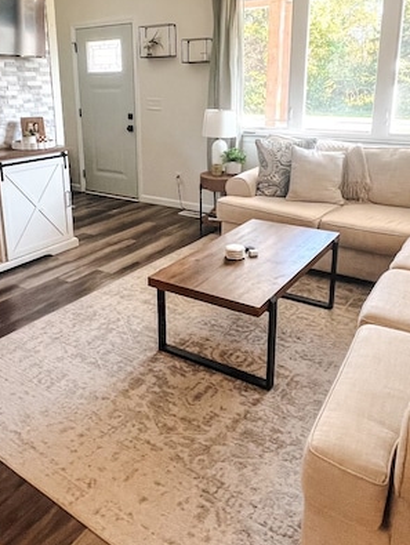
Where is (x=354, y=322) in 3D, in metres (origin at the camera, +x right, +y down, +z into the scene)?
(0.89, 0.26, 2.92)

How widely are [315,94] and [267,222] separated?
1685mm

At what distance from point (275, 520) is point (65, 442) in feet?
2.83

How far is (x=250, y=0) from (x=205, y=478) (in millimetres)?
4050

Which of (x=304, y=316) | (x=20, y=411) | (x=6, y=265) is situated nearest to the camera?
(x=20, y=411)

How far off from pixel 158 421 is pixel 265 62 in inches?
137

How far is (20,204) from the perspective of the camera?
3480mm

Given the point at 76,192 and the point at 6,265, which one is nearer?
the point at 6,265

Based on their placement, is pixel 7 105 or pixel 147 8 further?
pixel 147 8

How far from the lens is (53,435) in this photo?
2.01 metres

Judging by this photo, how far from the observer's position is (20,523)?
5.46 feet

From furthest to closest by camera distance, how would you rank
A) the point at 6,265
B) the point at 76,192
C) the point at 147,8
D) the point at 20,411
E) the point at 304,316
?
1. the point at 76,192
2. the point at 147,8
3. the point at 6,265
4. the point at 304,316
5. the point at 20,411

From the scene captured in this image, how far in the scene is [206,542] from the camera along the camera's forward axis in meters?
1.62

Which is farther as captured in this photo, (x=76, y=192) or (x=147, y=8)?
(x=76, y=192)

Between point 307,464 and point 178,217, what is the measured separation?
3799 mm

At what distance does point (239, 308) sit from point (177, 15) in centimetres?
371

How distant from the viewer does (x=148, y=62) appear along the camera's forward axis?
4.80 meters

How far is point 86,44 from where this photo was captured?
5192 millimetres

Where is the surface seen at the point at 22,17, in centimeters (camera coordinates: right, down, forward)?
(-149, -210, 341)

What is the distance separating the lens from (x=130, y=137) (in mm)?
5266

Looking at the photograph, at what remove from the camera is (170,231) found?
4.49m

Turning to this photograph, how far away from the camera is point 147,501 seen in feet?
5.72

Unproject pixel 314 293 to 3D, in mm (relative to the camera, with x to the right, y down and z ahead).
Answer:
(741, 104, 3289)
